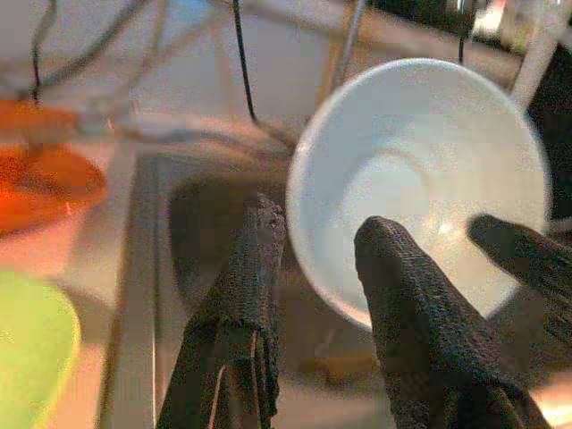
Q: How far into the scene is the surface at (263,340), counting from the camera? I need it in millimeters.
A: around 62 mm
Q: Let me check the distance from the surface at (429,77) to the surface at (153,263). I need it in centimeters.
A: around 22.0 cm
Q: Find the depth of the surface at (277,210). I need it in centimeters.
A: around 10.3 cm
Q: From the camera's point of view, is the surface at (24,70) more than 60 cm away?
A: no
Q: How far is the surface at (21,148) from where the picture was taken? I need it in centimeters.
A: around 26.9 cm
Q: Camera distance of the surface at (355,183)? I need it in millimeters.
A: around 191 mm
